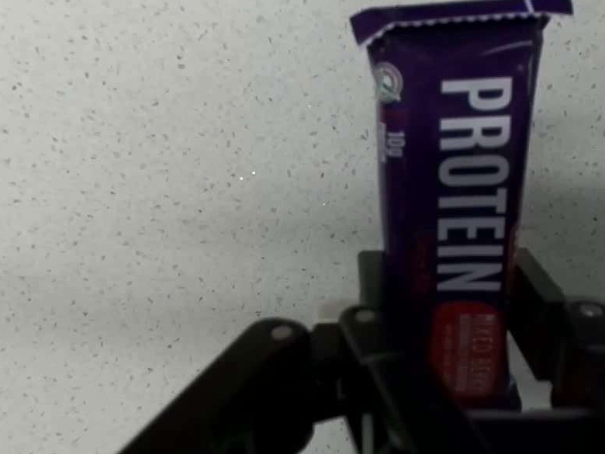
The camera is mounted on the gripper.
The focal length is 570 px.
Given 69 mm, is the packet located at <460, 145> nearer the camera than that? no
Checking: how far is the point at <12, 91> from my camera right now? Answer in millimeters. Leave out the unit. 302
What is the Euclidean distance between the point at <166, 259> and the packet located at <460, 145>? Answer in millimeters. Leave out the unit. 231
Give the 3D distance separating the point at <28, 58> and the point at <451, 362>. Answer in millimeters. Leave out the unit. 262
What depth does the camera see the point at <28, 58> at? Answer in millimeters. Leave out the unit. 297
